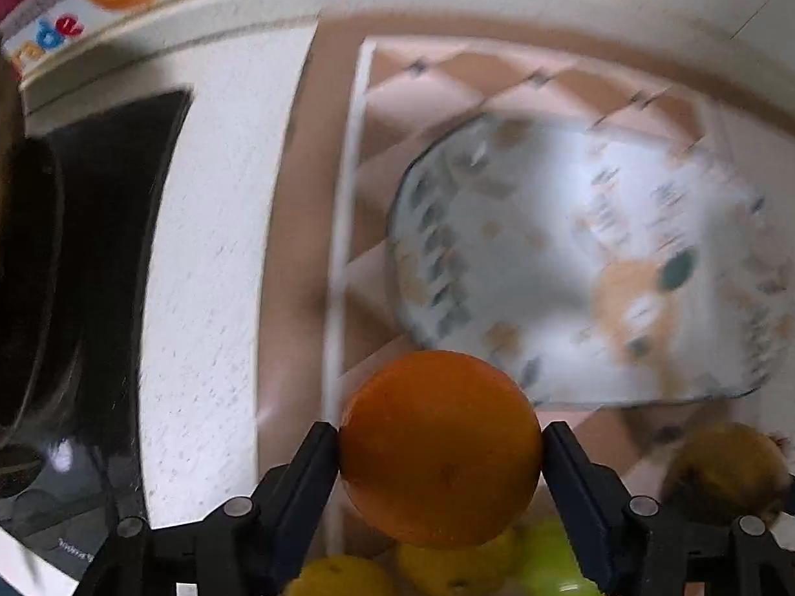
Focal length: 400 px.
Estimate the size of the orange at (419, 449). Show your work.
Actual size ~ 5.7 cm
Opposite edges: (340, 449), (541, 449)
Apparent size = 541 - 340 = 201 px
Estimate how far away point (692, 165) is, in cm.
23.8
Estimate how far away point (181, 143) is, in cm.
23.9
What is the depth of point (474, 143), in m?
0.223
